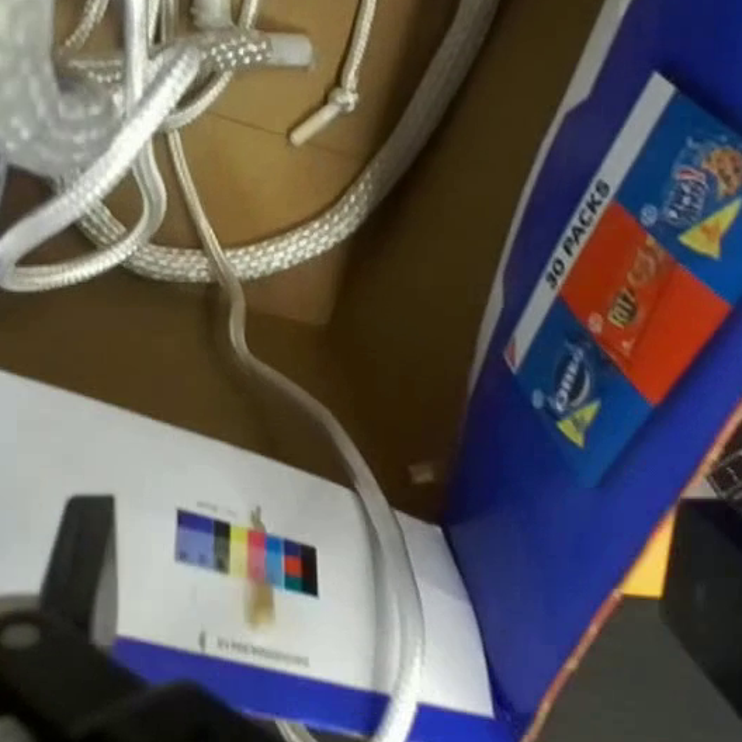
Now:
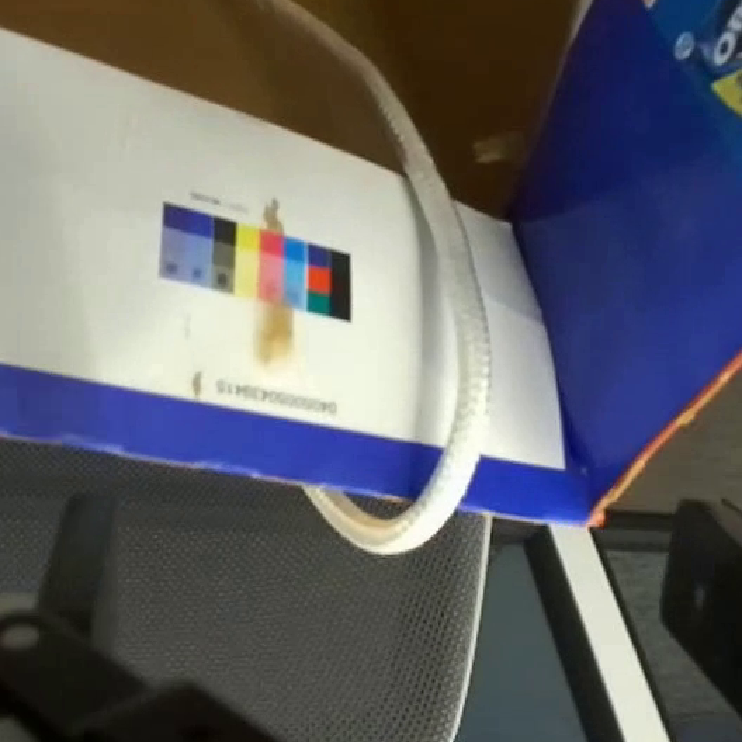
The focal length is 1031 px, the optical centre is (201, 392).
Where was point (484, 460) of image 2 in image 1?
[423, 705]
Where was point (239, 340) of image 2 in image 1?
[234, 609]
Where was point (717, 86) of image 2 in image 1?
[560, 425]
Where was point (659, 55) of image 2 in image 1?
[524, 404]
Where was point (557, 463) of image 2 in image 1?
[486, 710]
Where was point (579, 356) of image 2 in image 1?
[497, 626]
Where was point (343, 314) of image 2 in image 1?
[312, 591]
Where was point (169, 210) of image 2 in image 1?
[181, 513]
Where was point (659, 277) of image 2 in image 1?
[542, 560]
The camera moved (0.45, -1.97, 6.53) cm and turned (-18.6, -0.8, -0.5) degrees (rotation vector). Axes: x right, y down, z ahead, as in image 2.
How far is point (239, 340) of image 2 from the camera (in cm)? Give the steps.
In image 1: (234, 609)
Lens distortion: small
Without the rotation = (234, 609) rotated by (18.6, 0.8, 0.5) degrees = (248, 271)
Shift in y = 271 - 340 = -69 px
Pixels from centre = 271 - 392 = -121 px
Depth = (focal length * move down - pixels from centre * move ahead) / shift = (1031 * (-1.97) - (-121) * 6.53) / (-69) = (-2031.07 - (-790.13)) / (-69) = -1240.94 / (-69) = 18.0 cm
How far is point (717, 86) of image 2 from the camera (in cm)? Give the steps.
In image 1: (560, 425)
Lens distortion: small
Without the rotation = (560, 425) rotated by (18.6, 0.8, 0.5) degrees = (594, 84)
Shift in x = 594 - 717 = -123 px
Pixels from centre = 594 - 201 = 393 px
Depth = (focal length * move right - pixels from centre * move ahead) / shift = (1031 * 0.45 - 393 * 6.53) / (-123) = (463.95 - 2566.29) / (-123) = -2102.34 / (-123) = 17.1 cm
